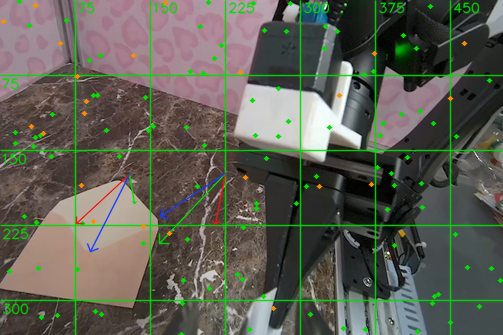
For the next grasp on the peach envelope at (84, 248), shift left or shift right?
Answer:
left
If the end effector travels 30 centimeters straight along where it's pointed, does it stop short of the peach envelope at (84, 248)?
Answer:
nope
